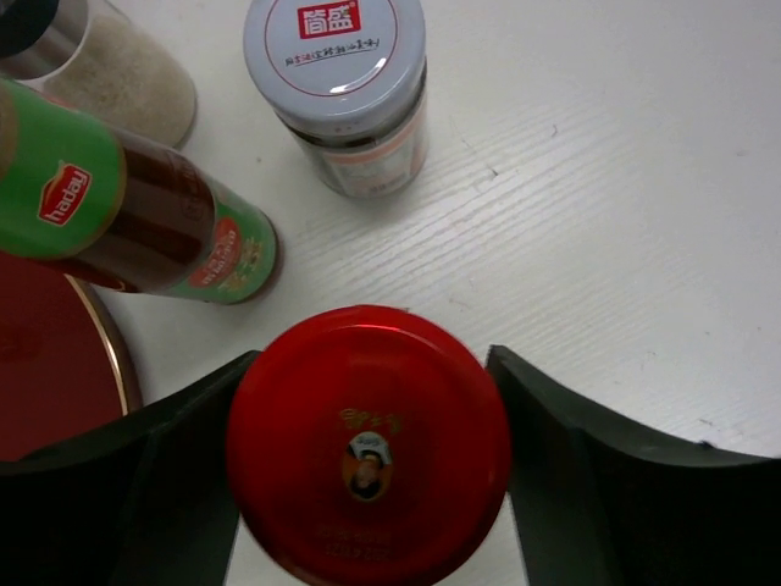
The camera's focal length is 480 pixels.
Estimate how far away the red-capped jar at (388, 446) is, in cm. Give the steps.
Actual size ≈ 5.7 cm
Edges: (227, 446), (509, 446)
Apparent size = 509 - 227 = 282 px
Distance = focal length * actual size / apparent size = 480 * 5.7 / 282 = 9.7 cm
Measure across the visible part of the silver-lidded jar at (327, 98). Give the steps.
Actual size ≈ 5.8 cm
Edges: (265, 98), (425, 98)
Apparent size = 425 - 265 = 160 px
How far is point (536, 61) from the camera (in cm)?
24.8
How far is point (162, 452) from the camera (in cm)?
7.6
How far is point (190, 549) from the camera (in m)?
0.086
